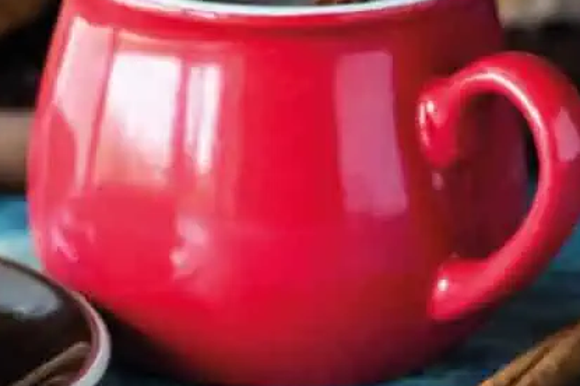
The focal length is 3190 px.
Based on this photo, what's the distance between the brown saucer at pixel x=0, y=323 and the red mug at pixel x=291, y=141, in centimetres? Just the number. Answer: 6.6
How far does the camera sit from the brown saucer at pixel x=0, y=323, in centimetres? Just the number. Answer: 60.9
